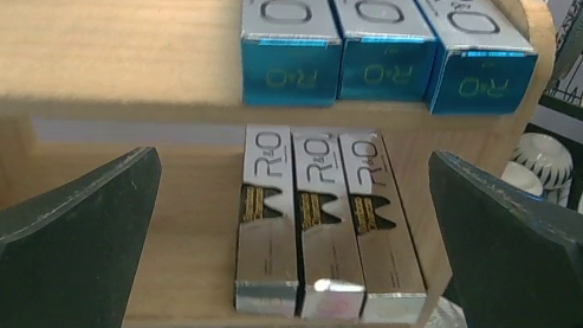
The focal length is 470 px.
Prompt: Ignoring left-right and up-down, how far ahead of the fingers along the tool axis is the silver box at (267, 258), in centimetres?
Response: Around 5.8 cm

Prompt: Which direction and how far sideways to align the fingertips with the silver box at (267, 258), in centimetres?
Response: Left by 2.2 cm

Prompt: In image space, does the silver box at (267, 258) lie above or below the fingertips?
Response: Below

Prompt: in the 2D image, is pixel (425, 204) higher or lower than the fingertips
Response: Lower

